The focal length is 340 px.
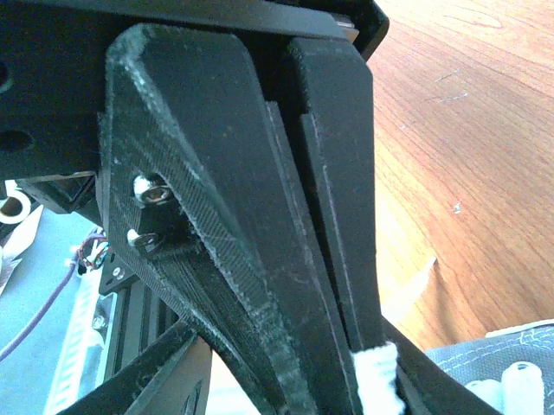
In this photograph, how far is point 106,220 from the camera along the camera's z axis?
0.281ft

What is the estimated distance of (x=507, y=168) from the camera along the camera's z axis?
0.204 metres

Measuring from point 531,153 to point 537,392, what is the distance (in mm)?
153

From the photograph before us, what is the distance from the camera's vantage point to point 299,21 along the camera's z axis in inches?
2.59

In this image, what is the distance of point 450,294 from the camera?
0.589ft

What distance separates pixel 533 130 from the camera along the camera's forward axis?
0.685 ft

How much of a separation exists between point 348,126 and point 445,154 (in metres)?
0.199

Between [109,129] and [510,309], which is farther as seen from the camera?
[510,309]

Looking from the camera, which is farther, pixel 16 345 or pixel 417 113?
pixel 16 345

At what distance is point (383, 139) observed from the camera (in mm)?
273

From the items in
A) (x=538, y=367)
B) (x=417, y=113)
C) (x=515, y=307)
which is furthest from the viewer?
(x=417, y=113)

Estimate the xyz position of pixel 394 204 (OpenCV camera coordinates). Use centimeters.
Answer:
(8.0, -0.2, 23.2)

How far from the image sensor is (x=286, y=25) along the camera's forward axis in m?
0.063

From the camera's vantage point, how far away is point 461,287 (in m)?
0.179

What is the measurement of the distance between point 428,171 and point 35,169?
0.737 feet

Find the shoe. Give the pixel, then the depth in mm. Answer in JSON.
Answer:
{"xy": [511, 367], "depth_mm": 111}

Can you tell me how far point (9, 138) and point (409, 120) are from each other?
0.868 feet

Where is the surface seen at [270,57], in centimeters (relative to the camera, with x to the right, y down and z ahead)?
(-0.1, -2.8, 6.4)
